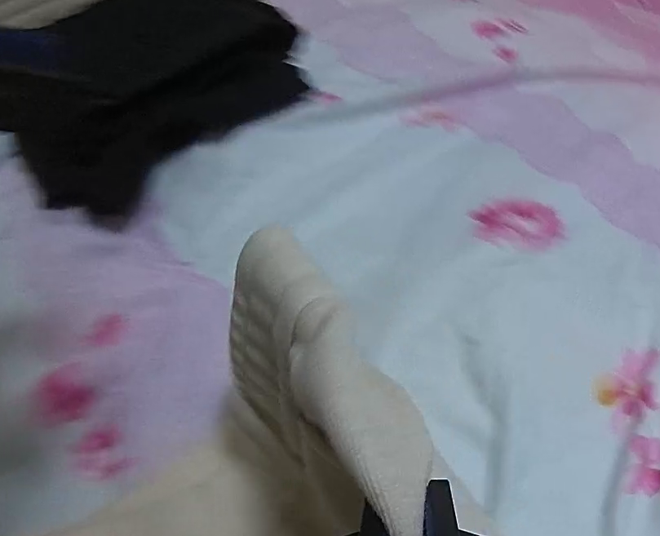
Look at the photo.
the cream ribbed pants seen at (317,361) distance from lens (mm): 127
the spot at pixel (524,389) depth (mm): 246
farther of the spot at pixel (222,132) and the spot at pixel (422,355): spot at pixel (222,132)
line length the cream ribbed pants seen at (317,361) to the spot at pixel (338,436) (mm): 22
sensor-to-spot at pixel (602,141) distance (mm): 423
the spot at pixel (454,133) observed depth (mm): 423
Distance (the spot at pixel (422,355), the spot at pixel (524,389)) (mm): 59
